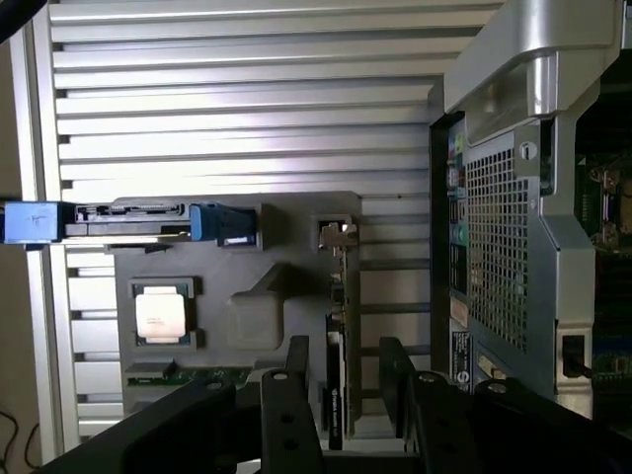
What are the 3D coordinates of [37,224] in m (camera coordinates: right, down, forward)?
(-0.136, -0.008, 0.188)

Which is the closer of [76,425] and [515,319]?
[515,319]

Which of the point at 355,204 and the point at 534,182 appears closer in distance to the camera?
the point at 534,182

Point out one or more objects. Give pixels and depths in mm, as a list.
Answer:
- processor chip (162,314): 334 mm
- hard drive (134,212): 193 mm
- open computer case (499,247): 234 mm
- gpu (343,286): 273 mm
- slatted table (247,98): 343 mm
- grey holder (257,316): 202 mm

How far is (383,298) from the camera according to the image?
350 millimetres

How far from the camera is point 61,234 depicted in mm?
190

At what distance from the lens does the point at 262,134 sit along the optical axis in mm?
345

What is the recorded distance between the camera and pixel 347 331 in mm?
272

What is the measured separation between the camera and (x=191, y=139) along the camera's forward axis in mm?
347

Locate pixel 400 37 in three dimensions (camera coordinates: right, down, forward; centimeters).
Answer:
(7.4, -17.7, 33.3)

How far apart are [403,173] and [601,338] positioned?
21.9 centimetres

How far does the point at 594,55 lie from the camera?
16.9cm

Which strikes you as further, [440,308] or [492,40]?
[440,308]

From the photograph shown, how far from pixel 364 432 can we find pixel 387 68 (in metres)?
0.328

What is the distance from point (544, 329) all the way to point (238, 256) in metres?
0.241

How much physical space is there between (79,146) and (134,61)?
91mm

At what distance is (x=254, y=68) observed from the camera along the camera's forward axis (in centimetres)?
34.0

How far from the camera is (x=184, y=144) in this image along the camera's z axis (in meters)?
0.347
